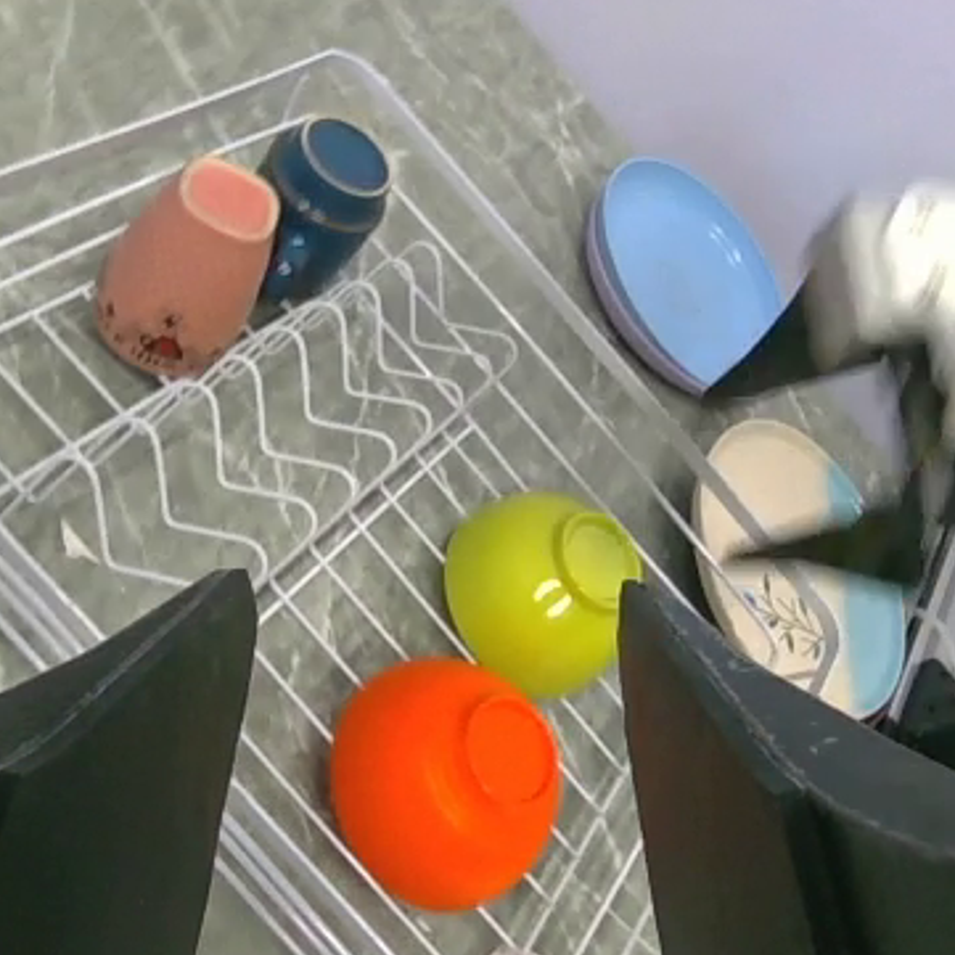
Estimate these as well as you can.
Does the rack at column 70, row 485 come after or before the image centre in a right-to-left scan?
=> After
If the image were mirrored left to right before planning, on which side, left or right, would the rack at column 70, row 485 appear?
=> Right
